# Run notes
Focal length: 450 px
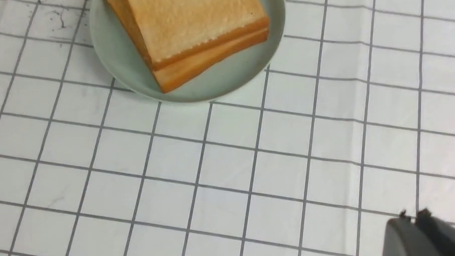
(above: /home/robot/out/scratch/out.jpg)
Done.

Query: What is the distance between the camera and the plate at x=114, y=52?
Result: From where the picture was taken, the plate at x=114, y=52 is about 17.3 inches away.
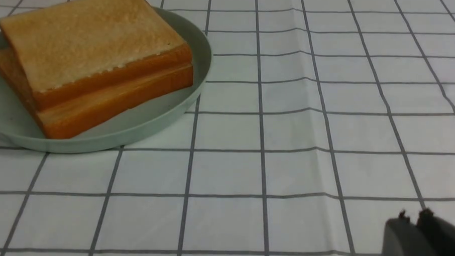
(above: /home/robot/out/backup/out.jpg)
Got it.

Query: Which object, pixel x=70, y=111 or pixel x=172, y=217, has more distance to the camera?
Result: Of pixel x=70, y=111 and pixel x=172, y=217, the one sitting further away is pixel x=70, y=111.
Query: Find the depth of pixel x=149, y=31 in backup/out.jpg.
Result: Looking through the camera, pixel x=149, y=31 in backup/out.jpg is about 13.8 inches away.
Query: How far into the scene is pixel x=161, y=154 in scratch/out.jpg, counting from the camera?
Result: Pixel x=161, y=154 in scratch/out.jpg is at a depth of 16.2 inches.
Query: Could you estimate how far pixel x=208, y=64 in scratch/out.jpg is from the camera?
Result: By my estimate, pixel x=208, y=64 in scratch/out.jpg is 16.7 inches from the camera.
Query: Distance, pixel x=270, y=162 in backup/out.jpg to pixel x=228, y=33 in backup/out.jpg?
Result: A string stretched from pixel x=270, y=162 in backup/out.jpg to pixel x=228, y=33 in backup/out.jpg would measure 6.7 inches.
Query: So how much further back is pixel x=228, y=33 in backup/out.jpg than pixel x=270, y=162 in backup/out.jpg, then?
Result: Measured from the camera, pixel x=228, y=33 in backup/out.jpg sits behind pixel x=270, y=162 in backup/out.jpg by 4.9 inches.
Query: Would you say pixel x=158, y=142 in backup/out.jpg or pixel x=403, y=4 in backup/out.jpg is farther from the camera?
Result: Of the pair pixel x=158, y=142 in backup/out.jpg and pixel x=403, y=4 in backup/out.jpg, the one farther out is pixel x=403, y=4 in backup/out.jpg.
